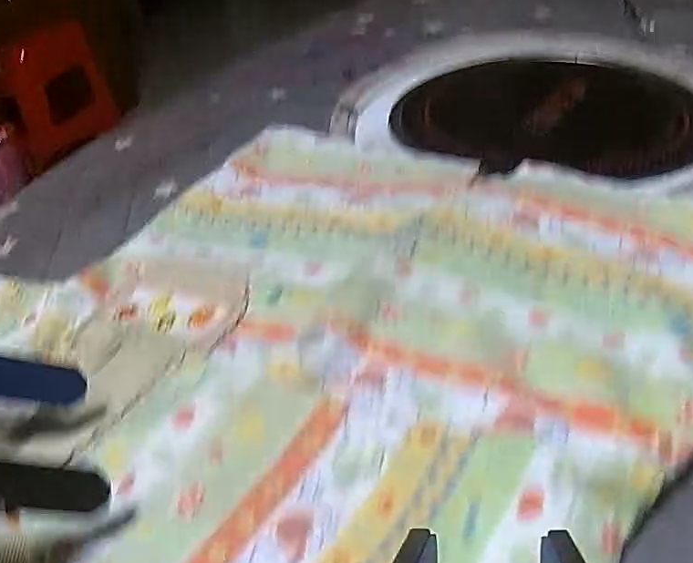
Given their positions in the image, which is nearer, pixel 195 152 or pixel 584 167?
pixel 584 167

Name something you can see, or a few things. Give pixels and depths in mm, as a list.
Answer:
- red stool (54, 83): 1894 mm
- shirt (486, 317): 281 mm

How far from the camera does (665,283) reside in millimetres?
274

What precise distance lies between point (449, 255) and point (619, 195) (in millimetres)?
104

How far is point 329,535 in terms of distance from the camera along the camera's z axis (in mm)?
204

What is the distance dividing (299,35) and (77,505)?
0.592 m

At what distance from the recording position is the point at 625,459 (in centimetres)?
20.2

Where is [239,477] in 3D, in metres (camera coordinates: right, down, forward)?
(-0.038, 0.066, 0.224)

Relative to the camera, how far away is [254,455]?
0.762 ft

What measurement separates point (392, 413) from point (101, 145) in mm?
411

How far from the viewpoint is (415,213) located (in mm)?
347

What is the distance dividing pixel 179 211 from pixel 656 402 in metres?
0.286

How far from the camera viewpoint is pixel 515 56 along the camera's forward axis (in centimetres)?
55.3

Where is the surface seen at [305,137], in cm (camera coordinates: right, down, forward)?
(-2.9, -9.6, 44.4)

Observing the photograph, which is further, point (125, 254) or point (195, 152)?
point (195, 152)

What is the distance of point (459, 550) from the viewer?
191 mm

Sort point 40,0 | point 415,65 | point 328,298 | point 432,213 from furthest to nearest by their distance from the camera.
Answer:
point 40,0
point 415,65
point 432,213
point 328,298

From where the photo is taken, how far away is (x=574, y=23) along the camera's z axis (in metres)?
0.617
